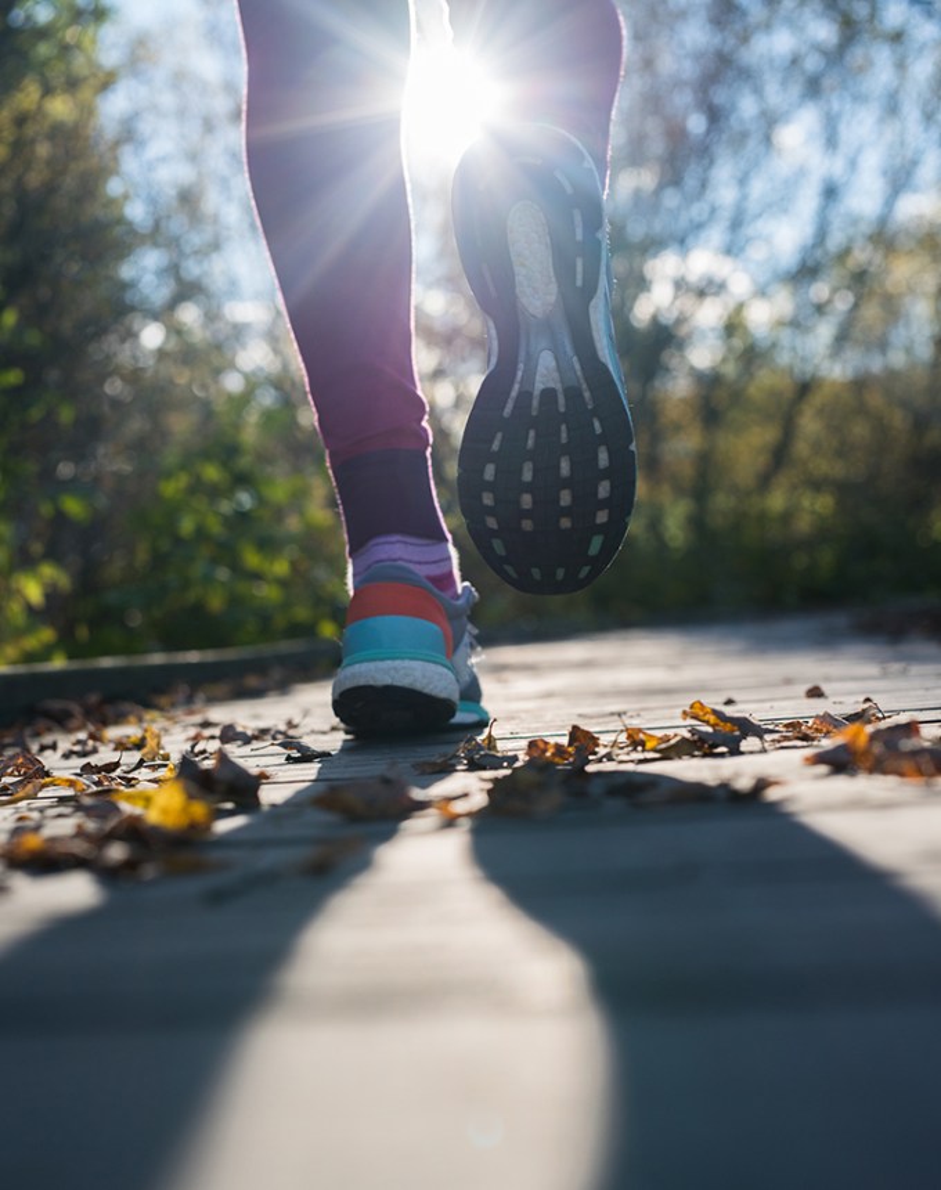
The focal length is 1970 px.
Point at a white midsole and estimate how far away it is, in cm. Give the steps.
Pixel: (400, 678)
Edge pixels: (336, 674), (457, 681)
Size in the image = √((457 - 336)² + (681 - 674)²) = 121 px
Actual size ≈ 7.2 cm
Distance from the camera = focal length · actual size / size in the image = 1970 · 7.2 / 121 = 117.2 cm
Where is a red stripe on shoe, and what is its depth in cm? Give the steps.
Pixel: (399, 606)
Edge pixels: (353, 594), (447, 619)
Size in the image = √((447 - 353)² + (619 - 594)²) = 97 px
Actual size ≈ 6.0 cm
Distance from the camera = focal length · actual size / size in the image = 1970 · 6.0 / 97 = 121.9 cm
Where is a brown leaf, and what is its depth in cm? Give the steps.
Pixel: (674, 789)
Edge pixels: (592, 782), (770, 788)
Size in the image = √((770 - 592)² + (788 - 782)²) = 178 px
Actual size ≈ 8.0 cm
Distance from the camera = focal length · actual size / size in the image = 1970 · 8.0 / 178 = 88.5 cm
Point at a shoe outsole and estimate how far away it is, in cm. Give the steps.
Pixel: (541, 367)
Edge pixels: (529, 126), (558, 591)
Size in the image = √((558 - 529)² + (591 - 126)²) = 466 px
Actual size ≈ 27.7 cm
Distance from the camera = focal length · actual size / size in the image = 1970 · 27.7 / 466 = 117.1 cm
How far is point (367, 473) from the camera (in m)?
1.241
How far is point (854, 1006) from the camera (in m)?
0.665
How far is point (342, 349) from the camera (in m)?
1.243
